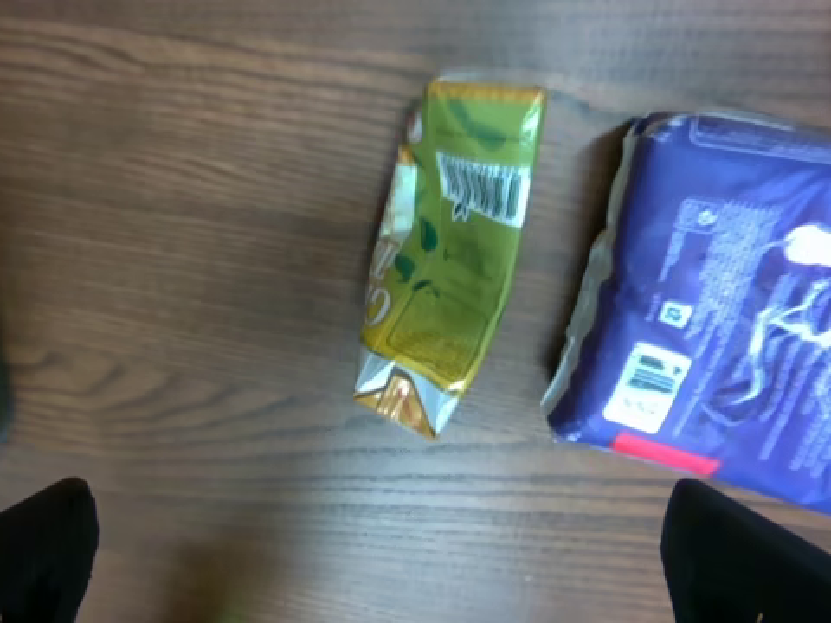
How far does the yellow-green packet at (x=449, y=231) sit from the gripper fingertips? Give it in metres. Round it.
0.14 m
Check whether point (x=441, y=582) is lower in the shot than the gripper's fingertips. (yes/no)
yes
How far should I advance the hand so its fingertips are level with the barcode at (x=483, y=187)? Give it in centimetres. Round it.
12 cm
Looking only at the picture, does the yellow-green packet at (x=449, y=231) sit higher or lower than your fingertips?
higher
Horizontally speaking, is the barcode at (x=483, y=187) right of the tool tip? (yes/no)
yes
